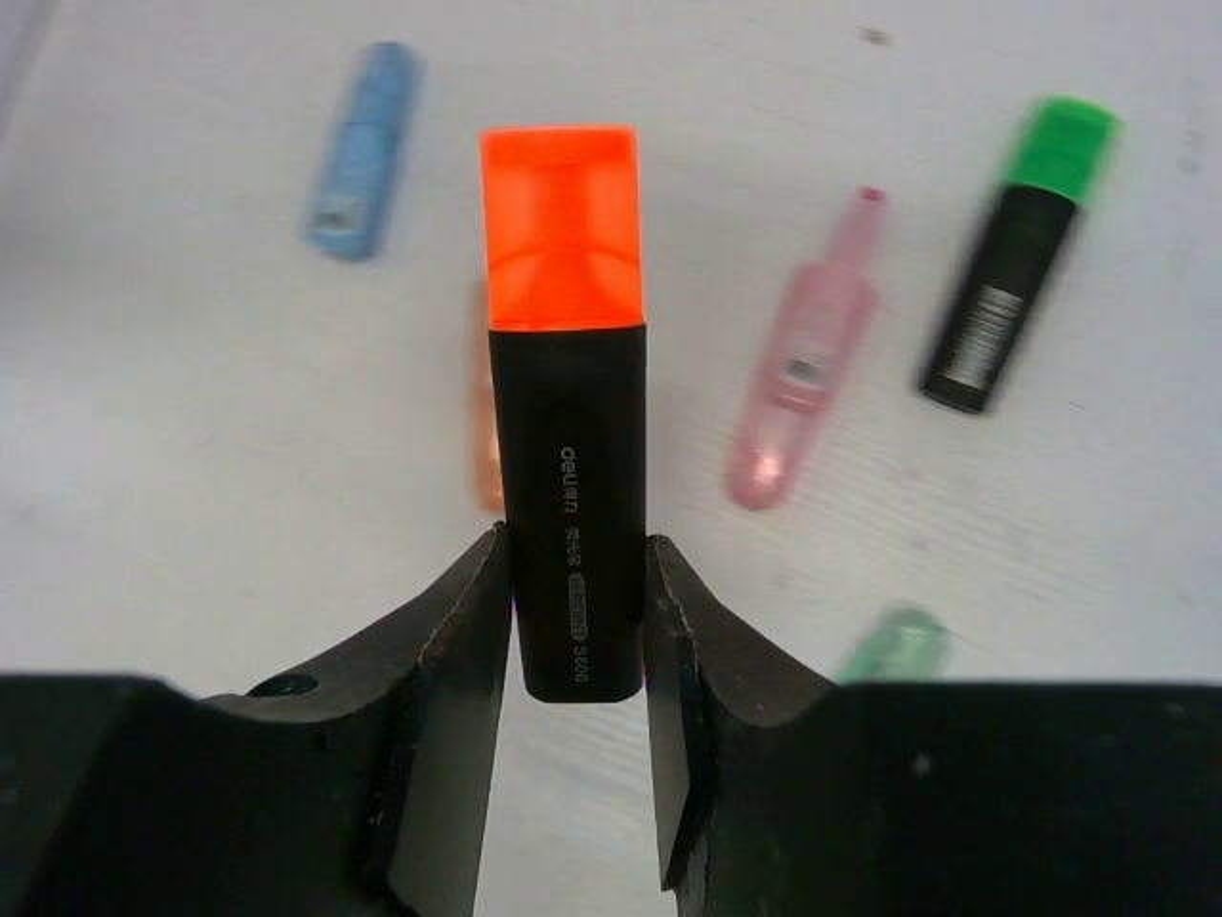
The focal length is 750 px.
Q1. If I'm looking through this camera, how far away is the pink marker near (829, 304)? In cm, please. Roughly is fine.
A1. 25 cm

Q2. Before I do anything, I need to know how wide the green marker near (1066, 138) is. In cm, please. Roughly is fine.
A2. 2 cm

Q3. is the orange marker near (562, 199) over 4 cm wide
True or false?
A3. false

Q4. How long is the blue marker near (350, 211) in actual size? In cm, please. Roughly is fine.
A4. 9 cm

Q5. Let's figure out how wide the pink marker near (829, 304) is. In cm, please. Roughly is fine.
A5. 3 cm

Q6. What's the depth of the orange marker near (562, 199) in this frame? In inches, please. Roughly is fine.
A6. 5 in

